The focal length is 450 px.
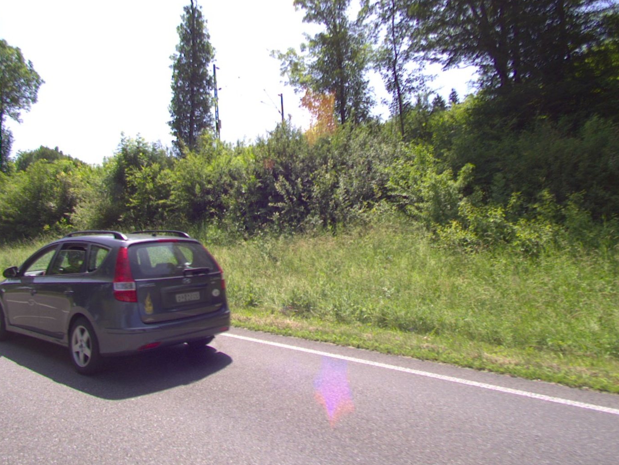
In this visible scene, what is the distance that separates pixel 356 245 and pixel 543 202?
4.78 metres

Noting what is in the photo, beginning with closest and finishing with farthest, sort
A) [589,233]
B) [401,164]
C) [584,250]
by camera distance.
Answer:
[584,250] → [589,233] → [401,164]

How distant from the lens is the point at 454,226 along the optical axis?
1182 centimetres

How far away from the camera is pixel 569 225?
34.9 ft

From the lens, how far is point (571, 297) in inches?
290

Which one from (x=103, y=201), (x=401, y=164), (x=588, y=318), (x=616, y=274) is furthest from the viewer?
(x=103, y=201)

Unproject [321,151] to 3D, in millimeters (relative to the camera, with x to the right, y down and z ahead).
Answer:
(426, -2855, 16540)

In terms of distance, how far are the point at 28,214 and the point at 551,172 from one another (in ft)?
101

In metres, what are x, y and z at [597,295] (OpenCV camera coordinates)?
(5.04, 1.09, 8.43)

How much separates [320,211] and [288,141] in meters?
3.85

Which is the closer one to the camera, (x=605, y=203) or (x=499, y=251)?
(x=499, y=251)

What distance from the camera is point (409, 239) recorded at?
12879 millimetres

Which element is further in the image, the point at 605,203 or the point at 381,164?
the point at 381,164

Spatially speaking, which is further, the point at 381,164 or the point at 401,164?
the point at 381,164

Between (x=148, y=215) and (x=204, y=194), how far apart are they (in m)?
3.68

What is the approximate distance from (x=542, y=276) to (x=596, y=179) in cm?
421

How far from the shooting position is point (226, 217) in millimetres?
18434

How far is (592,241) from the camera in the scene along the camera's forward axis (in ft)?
33.5

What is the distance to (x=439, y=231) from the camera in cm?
1136

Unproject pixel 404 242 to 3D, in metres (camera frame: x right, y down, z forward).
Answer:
(2.52, 0.25, 12.27)

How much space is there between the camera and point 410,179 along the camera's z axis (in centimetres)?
1511

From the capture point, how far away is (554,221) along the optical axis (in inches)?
445

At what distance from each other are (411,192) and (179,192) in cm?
1038
